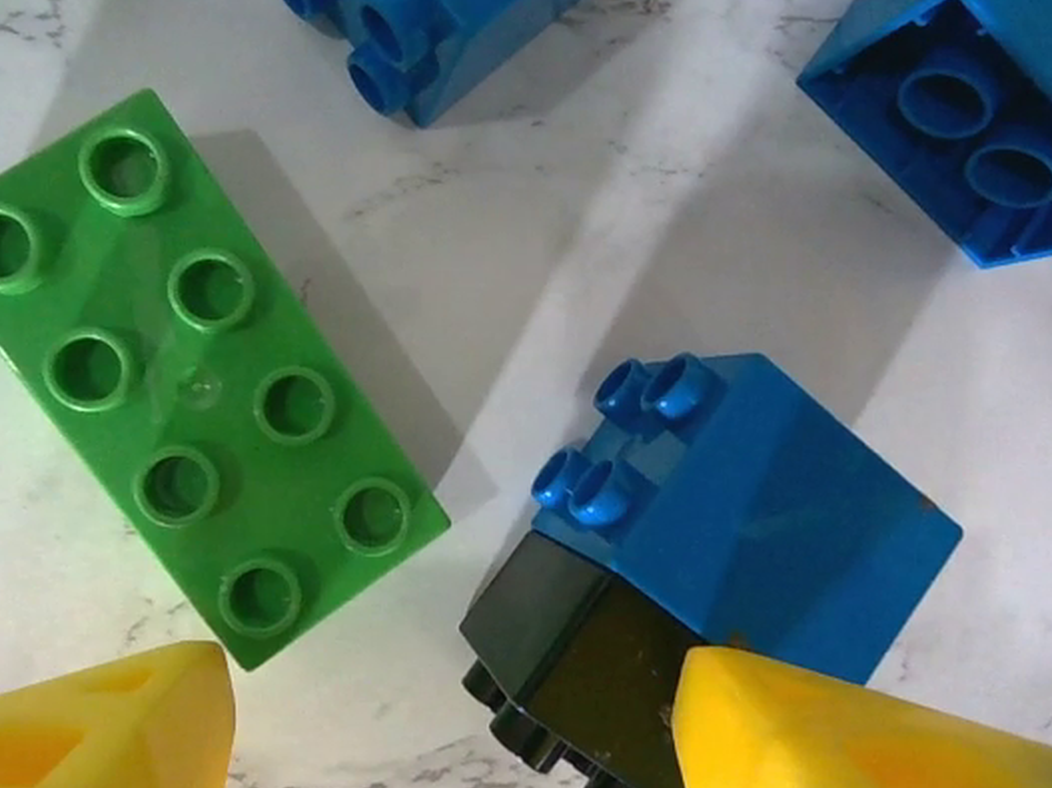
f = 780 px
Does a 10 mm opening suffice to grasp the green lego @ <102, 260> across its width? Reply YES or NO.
NO
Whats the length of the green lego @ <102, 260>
approx. 61 mm
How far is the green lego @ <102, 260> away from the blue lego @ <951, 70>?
approx. 114 mm
